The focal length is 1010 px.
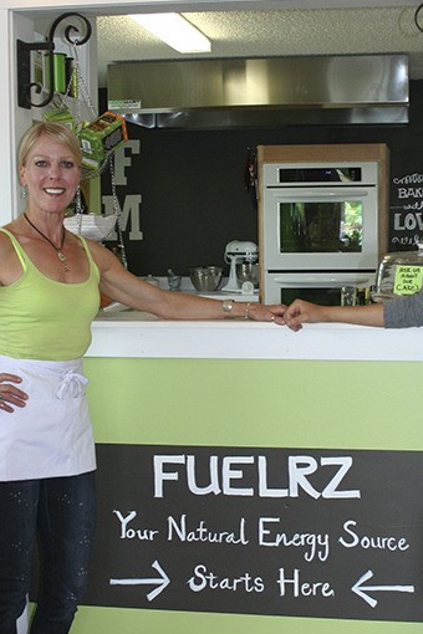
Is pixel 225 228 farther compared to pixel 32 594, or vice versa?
pixel 225 228

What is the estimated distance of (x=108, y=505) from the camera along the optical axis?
3.06m

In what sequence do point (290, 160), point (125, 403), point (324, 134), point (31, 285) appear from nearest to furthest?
point (31, 285) → point (125, 403) → point (290, 160) → point (324, 134)

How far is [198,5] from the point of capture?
311cm

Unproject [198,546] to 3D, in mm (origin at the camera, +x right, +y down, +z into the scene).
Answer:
(-39, 686, 3007)

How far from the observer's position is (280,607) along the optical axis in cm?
296

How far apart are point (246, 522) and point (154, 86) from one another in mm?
4750

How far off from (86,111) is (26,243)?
4.39 ft

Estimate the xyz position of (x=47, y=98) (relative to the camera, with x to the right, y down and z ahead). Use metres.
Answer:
(-0.51, -0.69, 3.23)

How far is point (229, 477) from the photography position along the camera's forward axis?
9.78ft

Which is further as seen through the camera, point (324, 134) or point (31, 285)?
point (324, 134)

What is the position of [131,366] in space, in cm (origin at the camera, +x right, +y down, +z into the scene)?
(-24, 15, 303)

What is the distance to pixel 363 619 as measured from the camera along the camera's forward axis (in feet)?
9.54

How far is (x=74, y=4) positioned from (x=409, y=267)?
1296mm

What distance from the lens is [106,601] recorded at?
3.07 metres

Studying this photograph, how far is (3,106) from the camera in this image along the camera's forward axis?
3162mm

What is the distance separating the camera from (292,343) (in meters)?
2.90

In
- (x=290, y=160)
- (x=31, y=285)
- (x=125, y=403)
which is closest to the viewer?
(x=31, y=285)

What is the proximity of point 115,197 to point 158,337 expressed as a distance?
4.82 m

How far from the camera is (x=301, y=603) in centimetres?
294

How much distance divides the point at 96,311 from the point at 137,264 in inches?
222

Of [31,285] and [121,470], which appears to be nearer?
[31,285]

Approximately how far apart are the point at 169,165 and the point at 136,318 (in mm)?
5131
